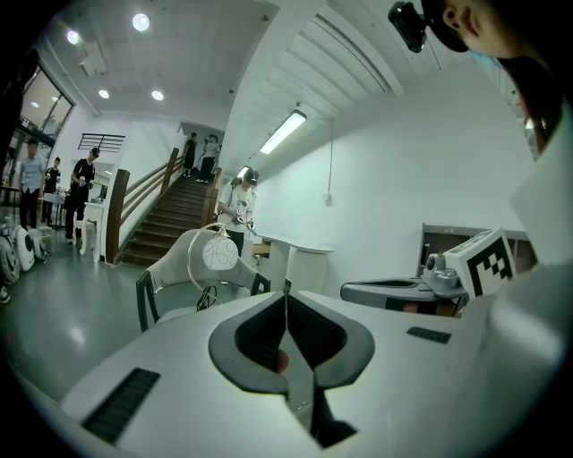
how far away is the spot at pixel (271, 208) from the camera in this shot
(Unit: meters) It's roughly 2.964 m from the lens.
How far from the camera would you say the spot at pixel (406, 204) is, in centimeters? 83.6 cm from the camera.
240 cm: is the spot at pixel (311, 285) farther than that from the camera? no
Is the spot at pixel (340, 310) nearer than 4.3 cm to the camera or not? no
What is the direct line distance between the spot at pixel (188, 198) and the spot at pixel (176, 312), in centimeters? Roughly 350.7 cm.
